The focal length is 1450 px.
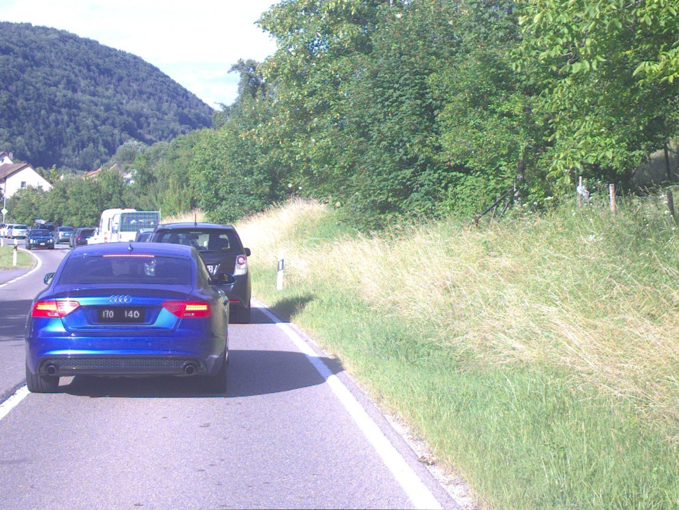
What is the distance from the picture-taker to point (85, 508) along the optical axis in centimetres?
800

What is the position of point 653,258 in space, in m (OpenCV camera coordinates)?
(4.21, 0.05, 19.59)

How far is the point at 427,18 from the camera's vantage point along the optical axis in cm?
4219

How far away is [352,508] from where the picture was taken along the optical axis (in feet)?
26.4

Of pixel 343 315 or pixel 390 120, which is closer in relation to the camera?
pixel 343 315

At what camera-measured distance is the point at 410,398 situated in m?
12.4

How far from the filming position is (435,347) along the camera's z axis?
1723 centimetres

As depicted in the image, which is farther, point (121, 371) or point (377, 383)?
point (377, 383)

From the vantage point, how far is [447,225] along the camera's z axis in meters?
36.1

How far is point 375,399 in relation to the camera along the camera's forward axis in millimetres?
13371

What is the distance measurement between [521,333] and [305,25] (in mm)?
32781

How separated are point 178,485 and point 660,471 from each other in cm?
281

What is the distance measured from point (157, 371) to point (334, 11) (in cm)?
3561

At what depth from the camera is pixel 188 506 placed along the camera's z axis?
8027 millimetres

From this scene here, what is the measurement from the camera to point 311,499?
8.33 meters

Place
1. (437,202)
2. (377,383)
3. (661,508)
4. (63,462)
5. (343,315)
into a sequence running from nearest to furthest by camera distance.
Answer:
(661,508), (63,462), (377,383), (343,315), (437,202)

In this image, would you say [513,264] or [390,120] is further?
[390,120]

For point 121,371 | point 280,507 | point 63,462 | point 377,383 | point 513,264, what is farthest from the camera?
point 513,264

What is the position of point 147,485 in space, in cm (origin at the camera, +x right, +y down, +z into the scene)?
(-114, 136, 864)

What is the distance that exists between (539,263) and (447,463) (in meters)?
12.5

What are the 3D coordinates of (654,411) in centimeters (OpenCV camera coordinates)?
(224, 110, 1037)

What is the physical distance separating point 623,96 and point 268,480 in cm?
1067

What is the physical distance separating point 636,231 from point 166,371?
12211 millimetres
